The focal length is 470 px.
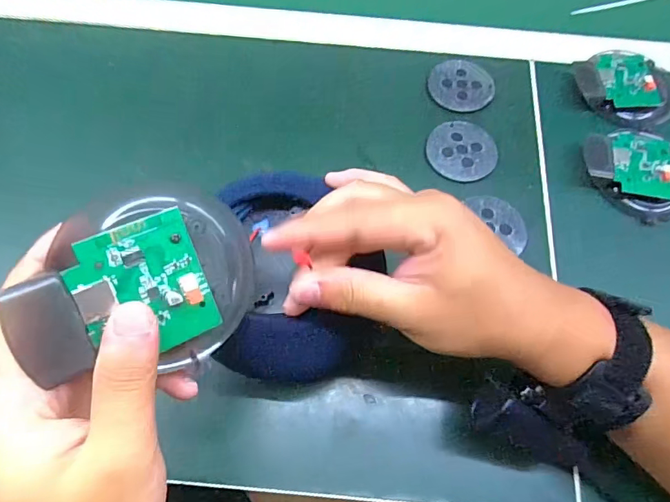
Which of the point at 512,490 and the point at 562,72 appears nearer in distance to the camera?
the point at 512,490

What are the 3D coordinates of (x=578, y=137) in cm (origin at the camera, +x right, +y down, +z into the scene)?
(21.7, -10.1, 41.5)

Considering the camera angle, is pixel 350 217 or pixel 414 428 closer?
pixel 350 217

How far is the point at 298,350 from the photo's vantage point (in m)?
0.34

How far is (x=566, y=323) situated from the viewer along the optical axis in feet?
0.80

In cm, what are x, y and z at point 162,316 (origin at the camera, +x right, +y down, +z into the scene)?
(-7.8, 3.0, 21.2)

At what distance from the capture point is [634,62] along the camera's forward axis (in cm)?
43.1

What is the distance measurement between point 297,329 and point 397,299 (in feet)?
0.44

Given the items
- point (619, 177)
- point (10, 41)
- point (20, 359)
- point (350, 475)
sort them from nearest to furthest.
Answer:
point (20, 359)
point (350, 475)
point (619, 177)
point (10, 41)

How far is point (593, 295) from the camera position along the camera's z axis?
25.9 centimetres

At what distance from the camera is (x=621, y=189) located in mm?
393

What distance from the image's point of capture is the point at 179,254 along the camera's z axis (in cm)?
21.3

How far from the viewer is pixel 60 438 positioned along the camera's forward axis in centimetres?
18.8

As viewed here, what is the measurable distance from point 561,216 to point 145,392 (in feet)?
1.27

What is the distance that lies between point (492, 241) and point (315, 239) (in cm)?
9.1

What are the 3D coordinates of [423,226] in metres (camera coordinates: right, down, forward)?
(0.041, -0.011, 0.218)

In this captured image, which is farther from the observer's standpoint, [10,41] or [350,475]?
[10,41]

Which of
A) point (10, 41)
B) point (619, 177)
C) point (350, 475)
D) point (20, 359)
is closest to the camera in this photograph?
point (20, 359)

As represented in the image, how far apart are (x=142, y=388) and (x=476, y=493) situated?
0.25 meters

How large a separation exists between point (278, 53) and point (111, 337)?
1.187 ft

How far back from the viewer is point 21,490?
0.561ft

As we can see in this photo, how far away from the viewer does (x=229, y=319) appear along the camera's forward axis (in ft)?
0.78

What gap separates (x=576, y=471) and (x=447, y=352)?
0.16 metres
